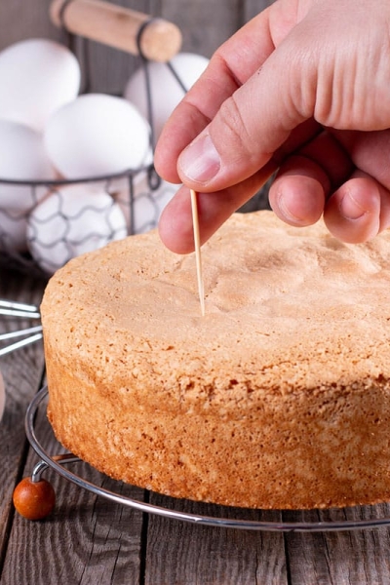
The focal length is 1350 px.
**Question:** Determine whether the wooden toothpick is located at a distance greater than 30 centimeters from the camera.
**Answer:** yep

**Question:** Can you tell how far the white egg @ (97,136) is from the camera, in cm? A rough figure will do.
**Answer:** 60

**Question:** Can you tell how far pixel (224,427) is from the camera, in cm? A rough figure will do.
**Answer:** 40

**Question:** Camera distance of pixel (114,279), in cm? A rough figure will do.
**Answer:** 46

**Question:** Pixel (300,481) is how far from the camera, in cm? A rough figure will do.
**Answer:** 41

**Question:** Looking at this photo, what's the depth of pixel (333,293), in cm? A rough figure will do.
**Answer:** 44

